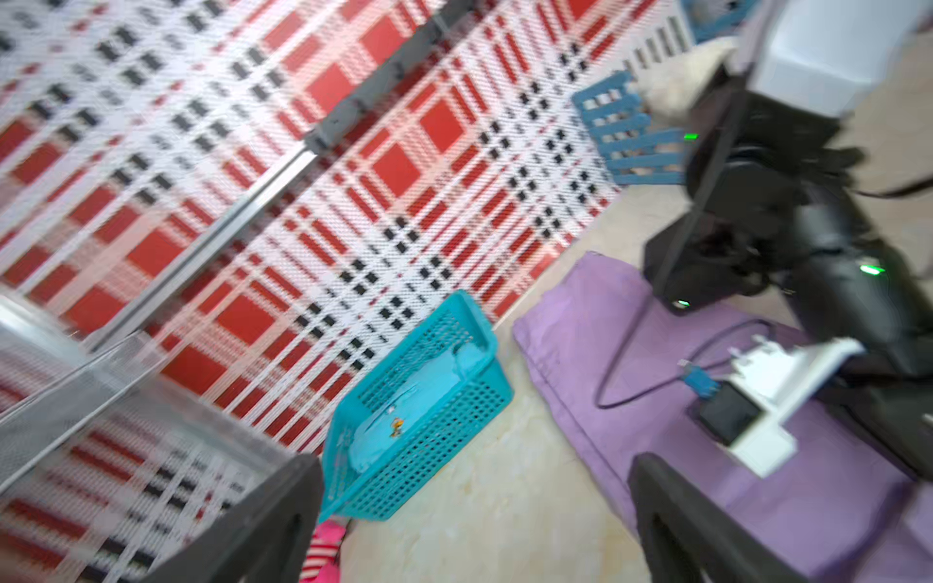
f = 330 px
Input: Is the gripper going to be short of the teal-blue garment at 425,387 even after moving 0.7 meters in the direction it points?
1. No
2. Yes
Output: 1
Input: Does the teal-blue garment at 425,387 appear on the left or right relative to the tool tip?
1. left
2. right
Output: 1
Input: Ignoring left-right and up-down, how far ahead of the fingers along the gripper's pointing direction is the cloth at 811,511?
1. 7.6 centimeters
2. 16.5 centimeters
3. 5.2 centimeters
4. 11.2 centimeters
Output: 1
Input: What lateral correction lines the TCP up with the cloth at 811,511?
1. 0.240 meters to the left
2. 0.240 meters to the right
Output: 2
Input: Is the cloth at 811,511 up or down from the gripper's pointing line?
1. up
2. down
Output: 2
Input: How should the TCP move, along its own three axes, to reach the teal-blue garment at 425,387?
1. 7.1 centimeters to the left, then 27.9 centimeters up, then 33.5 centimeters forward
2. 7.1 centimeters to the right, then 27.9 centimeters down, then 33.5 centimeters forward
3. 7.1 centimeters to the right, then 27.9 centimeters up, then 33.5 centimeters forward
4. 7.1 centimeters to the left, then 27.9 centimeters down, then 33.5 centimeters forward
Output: 4
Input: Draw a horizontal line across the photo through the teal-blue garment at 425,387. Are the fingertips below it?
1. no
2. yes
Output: 2
